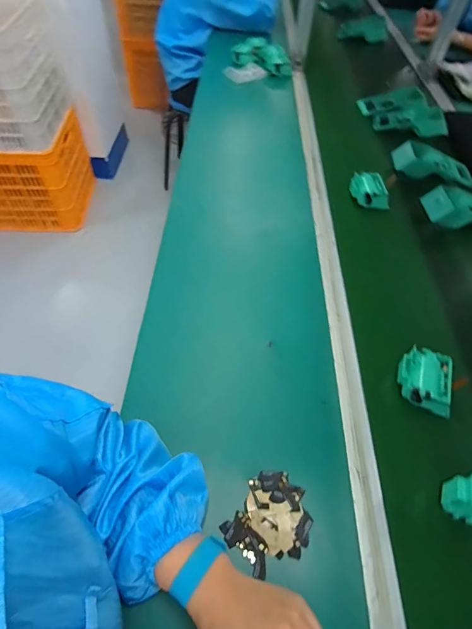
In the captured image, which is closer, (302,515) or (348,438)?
(302,515)

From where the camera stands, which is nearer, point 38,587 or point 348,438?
point 38,587

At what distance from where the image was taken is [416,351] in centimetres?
51.1

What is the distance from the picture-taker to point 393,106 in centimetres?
100.3

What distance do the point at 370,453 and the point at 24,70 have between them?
4.941 feet

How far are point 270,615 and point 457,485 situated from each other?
24.6cm

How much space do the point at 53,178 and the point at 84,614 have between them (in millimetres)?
1601

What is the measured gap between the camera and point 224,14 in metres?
1.334

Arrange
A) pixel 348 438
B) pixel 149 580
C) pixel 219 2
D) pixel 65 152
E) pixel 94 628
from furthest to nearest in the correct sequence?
pixel 65 152 → pixel 219 2 → pixel 348 438 → pixel 149 580 → pixel 94 628

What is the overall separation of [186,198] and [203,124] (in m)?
0.374

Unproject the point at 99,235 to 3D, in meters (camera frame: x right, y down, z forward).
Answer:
(-0.676, -0.392, 1.761)

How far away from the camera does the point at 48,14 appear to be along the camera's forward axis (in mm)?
1233

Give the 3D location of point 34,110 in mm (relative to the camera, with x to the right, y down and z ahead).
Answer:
(-722, -731, 1275)

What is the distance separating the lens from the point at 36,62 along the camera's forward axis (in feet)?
4.203

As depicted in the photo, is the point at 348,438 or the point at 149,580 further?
the point at 348,438

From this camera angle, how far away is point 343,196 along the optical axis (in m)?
0.767

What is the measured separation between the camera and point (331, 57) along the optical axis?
4.718ft

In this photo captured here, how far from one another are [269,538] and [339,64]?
66.34 inches

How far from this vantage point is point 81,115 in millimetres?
1705

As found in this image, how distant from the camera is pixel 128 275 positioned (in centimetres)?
186.2

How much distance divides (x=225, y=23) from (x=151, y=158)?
2.677 feet

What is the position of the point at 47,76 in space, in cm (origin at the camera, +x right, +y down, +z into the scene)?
(-73.0, -92.3, 137.9)

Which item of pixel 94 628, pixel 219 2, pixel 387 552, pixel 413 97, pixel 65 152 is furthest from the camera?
pixel 65 152
